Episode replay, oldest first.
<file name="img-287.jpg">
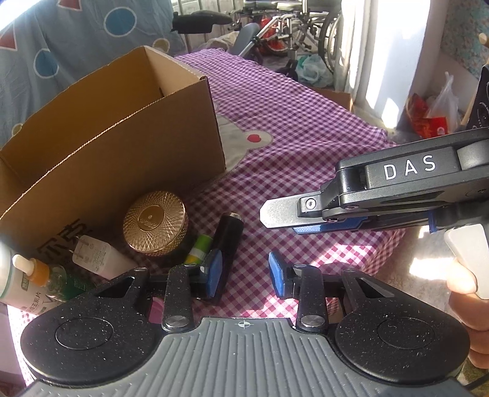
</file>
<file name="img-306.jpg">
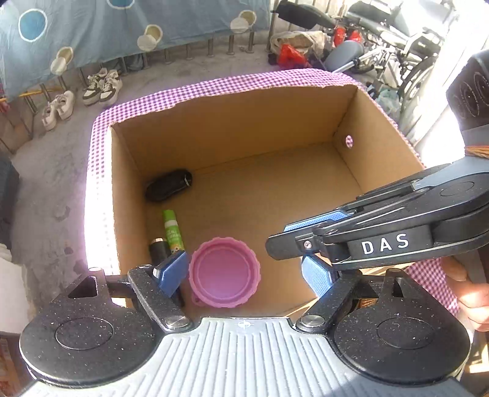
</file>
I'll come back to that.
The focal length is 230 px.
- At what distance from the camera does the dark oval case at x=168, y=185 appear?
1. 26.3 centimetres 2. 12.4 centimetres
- 1
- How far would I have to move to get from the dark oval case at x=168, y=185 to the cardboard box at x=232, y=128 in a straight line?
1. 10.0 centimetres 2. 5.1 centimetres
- 1
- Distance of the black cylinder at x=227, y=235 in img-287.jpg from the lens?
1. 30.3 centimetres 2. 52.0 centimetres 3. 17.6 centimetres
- 3
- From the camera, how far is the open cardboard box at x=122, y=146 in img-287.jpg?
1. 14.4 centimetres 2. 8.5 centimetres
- 1
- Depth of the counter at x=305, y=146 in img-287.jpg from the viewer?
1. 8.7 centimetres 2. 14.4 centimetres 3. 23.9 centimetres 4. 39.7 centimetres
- 3
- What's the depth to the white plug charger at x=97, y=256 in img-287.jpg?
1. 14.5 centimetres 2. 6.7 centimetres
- 1
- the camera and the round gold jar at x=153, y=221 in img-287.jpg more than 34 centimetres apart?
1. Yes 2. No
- 2
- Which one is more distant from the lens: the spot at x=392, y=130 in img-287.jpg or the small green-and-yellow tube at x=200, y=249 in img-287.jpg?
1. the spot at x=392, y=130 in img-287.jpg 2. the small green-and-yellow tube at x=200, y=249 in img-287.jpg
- 1
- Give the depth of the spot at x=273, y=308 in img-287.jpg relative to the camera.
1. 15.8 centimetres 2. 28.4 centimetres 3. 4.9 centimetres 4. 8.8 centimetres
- 1
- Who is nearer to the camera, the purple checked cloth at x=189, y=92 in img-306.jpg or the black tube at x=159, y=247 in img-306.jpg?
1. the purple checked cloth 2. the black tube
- 2
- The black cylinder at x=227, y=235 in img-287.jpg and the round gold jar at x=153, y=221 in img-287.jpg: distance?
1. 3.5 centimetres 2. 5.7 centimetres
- 2
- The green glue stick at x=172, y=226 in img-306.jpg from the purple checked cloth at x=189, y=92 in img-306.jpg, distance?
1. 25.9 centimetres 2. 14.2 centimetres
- 1
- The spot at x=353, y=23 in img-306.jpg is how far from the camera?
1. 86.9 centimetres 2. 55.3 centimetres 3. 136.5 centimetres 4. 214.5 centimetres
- 1
